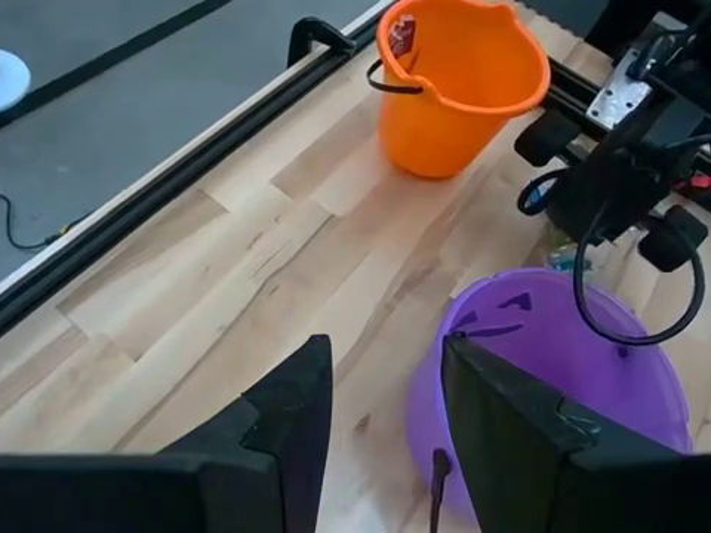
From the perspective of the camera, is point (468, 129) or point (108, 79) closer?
point (468, 129)

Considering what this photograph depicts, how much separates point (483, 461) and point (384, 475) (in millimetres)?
335

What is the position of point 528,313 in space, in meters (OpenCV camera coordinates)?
(0.139, 0.038, 0.390)

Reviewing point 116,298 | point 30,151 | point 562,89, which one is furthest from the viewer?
point 30,151

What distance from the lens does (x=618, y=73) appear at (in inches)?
26.12

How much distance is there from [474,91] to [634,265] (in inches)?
10.44

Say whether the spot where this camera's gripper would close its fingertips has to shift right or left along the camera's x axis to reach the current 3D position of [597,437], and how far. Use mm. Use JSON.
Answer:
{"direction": "right", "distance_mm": 24}

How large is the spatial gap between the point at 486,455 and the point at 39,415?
0.397 m

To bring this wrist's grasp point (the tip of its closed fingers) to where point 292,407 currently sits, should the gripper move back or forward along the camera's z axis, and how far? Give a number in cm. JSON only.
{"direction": "back", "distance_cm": 3.9}

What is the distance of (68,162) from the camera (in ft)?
4.765

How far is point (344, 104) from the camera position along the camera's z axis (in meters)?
0.575

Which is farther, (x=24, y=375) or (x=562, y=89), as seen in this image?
(x=562, y=89)

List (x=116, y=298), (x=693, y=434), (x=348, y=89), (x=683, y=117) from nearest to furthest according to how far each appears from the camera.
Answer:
(x=683, y=117) → (x=116, y=298) → (x=693, y=434) → (x=348, y=89)

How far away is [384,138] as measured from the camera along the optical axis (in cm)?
52.2

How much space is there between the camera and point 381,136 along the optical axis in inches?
21.01

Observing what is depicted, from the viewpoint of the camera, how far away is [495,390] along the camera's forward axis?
7.7 cm

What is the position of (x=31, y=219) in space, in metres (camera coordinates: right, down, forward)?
(-0.925, -0.133, 1.340)

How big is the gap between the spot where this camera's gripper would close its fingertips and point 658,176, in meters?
0.298

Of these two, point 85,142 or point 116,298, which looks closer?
point 116,298

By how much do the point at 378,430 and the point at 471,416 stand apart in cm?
33.5

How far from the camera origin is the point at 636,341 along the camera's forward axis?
0.336 meters

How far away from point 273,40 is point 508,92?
1.612 m

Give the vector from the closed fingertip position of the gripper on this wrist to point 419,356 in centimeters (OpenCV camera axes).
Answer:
(5.1, 6.2, 33.2)

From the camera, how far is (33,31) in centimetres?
168.6

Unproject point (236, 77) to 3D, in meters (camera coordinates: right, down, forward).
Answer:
(-0.435, -0.688, 1.740)

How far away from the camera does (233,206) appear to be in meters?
0.481

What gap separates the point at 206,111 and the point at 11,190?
0.643 metres
